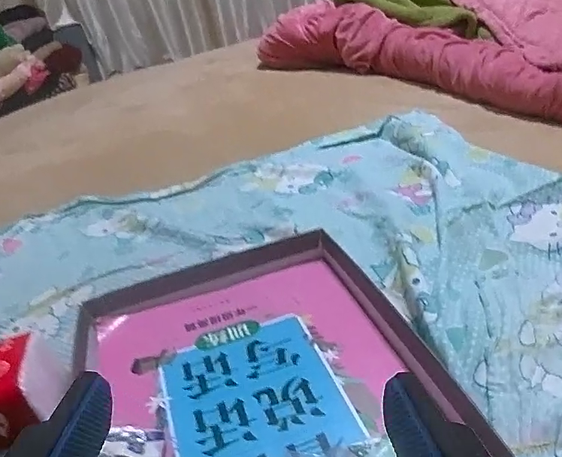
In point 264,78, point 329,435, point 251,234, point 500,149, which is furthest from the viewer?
point 264,78

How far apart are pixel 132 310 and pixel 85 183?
1.375 ft

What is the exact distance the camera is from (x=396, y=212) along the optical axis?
1.439 ft

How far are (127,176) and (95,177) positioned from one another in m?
0.08

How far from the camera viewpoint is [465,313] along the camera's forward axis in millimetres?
324

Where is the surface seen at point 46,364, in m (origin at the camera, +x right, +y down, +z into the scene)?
(-0.151, 0.087, 0.264)

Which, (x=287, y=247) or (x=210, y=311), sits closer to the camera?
(x=210, y=311)

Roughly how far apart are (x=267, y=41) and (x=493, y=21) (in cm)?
58.0

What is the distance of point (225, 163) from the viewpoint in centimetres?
67.2

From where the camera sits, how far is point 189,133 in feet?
2.72

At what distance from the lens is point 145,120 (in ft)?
3.21

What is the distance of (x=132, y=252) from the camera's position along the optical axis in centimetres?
50.3

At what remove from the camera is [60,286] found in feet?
1.54

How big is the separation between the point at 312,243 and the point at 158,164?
399 mm

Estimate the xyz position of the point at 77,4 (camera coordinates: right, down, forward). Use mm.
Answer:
(-1183, -1360, 2349)

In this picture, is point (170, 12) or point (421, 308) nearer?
point (421, 308)

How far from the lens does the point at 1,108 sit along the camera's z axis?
1.65m
